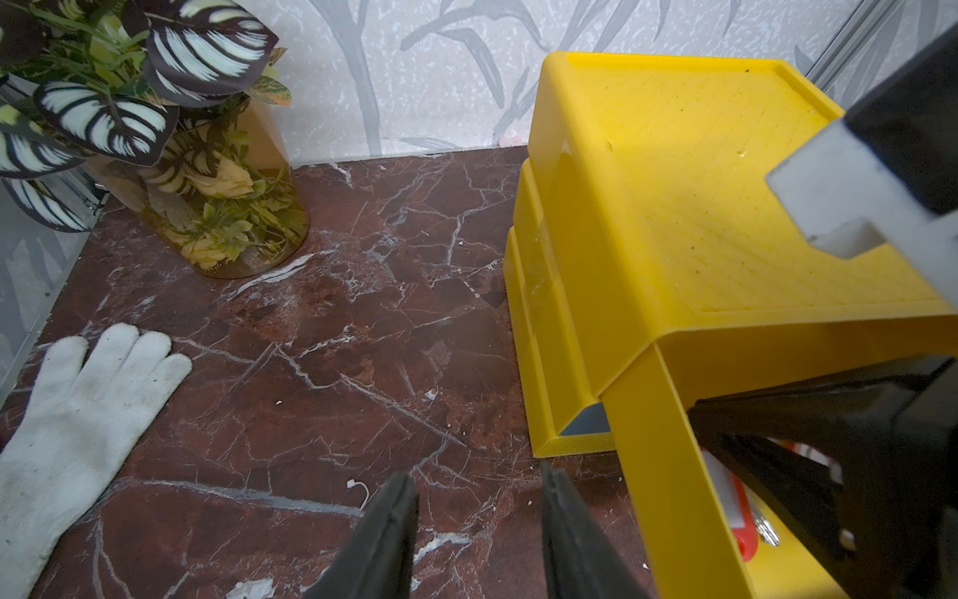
Along the tool's pointing axis, how far past the tip is the yellow plastic drawer housing @ (676, 298)?
=> The gripper's remaining advance to be level with the yellow plastic drawer housing @ (676, 298) is 5.1 cm.
The gripper needs to line up with the yellow plastic drawer housing @ (676, 298); what side-to-side move does that take?
=> The side-to-side move that centers the gripper on the yellow plastic drawer housing @ (676, 298) is 7.5 cm to the right.
On the wrist camera, does the arm need to shift up or down to be pointed dead at the yellow plastic drawer housing @ (676, 298)?
=> In this camera frame, the fingers aim at the yellow plastic drawer housing @ (676, 298) once they move up.
